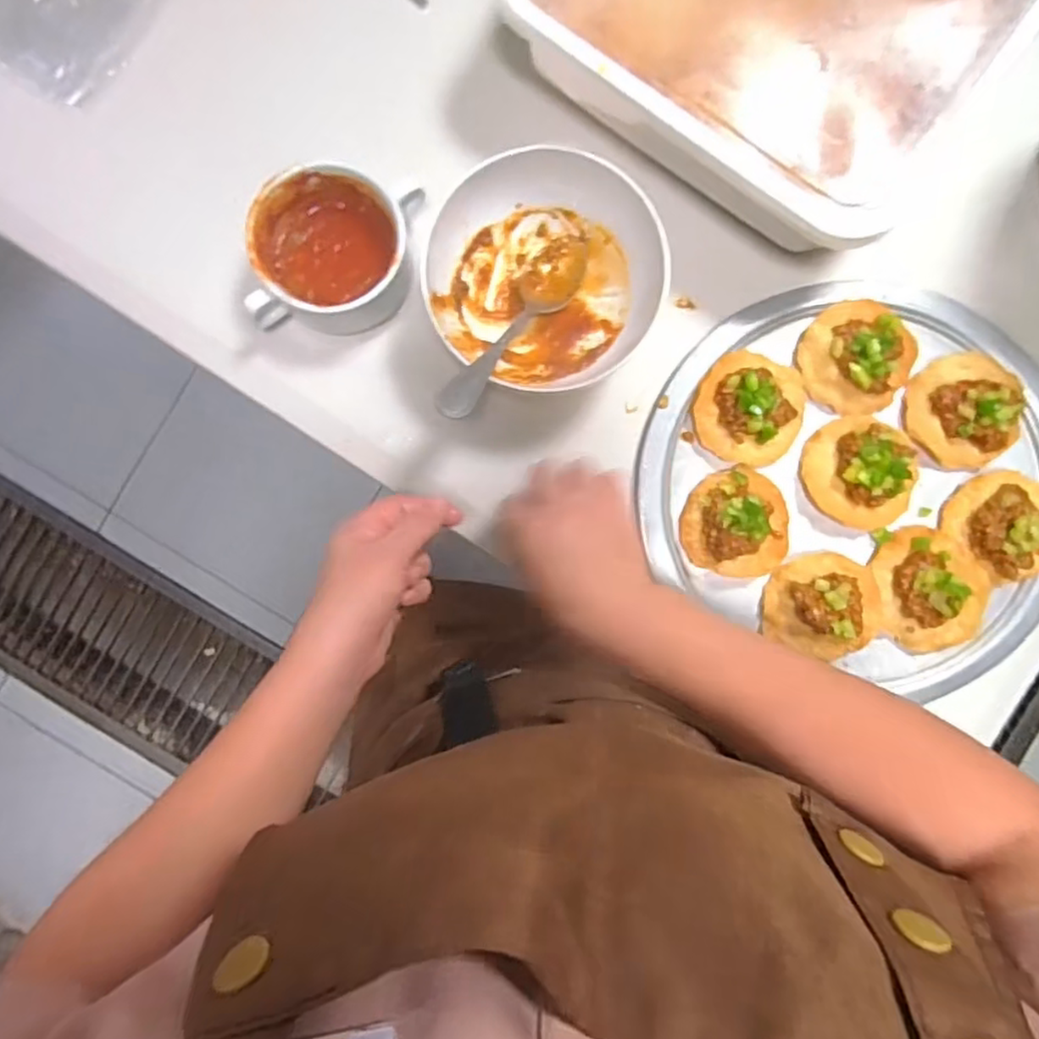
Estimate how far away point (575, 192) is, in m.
0.440
